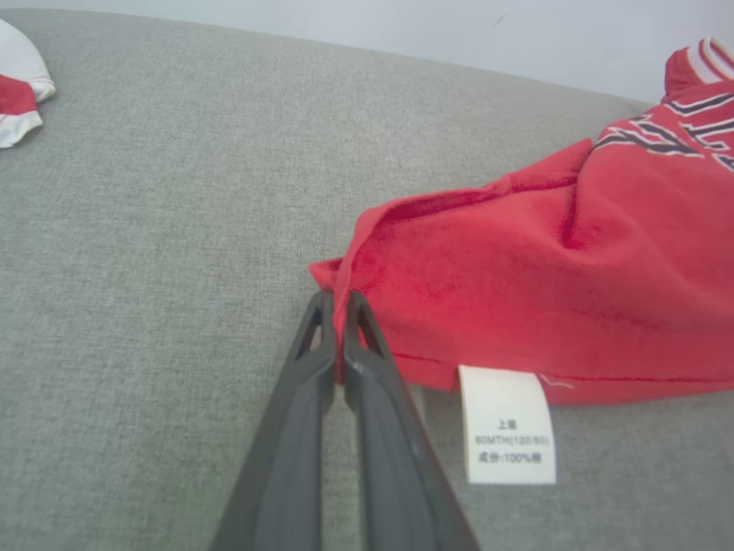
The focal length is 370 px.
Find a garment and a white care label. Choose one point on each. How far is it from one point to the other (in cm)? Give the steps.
Garment: at (608, 272), depth ≈ 12.6 cm
White care label: at (509, 442), depth ≈ 10.7 cm
Difference in the image plane ≈ 6.7 cm
Depth difference = 12.6 − 10.7 = 1.9 cm
Total distance = √(difference in the image plane² + depth difference²) = √(6.7² + 1.9²) = 7.0 cm
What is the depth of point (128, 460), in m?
0.111
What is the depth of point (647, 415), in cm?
14.1
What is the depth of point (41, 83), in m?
0.191
